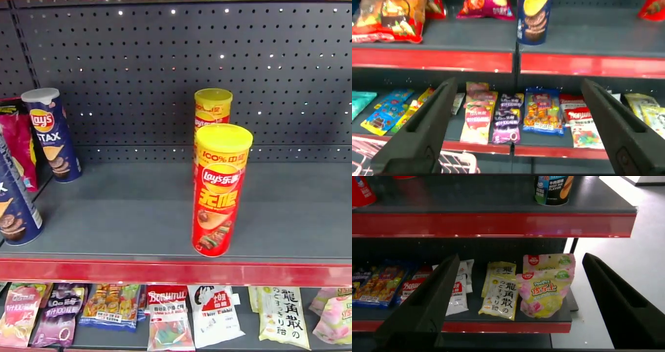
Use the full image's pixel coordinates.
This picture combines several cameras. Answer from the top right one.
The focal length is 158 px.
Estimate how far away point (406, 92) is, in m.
0.789
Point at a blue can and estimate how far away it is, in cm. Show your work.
Pixel: (532, 20)
Edges: (517, 22), (548, 22)
Apparent size = 548 − 517 = 31 px
Real size ≈ 6.2 cm
Depth = focal length × real size ÷ apparent size = 158 × 6.2 ÷ 31 = 31.6 cm
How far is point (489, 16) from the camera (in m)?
0.455
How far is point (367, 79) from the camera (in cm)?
79.8
